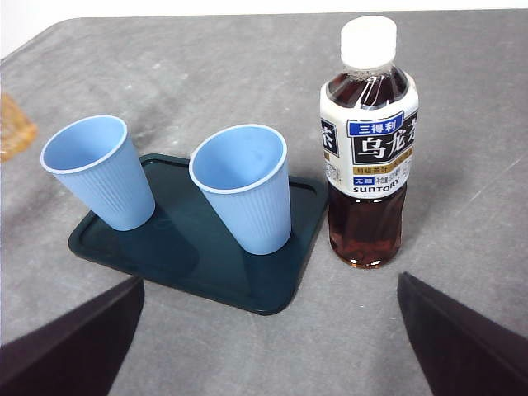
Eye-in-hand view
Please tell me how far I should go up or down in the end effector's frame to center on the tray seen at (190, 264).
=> It's 12 cm down in the gripper's frame.
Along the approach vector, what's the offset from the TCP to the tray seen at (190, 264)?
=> 22 cm from the fingertips.
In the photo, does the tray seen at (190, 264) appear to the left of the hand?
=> yep
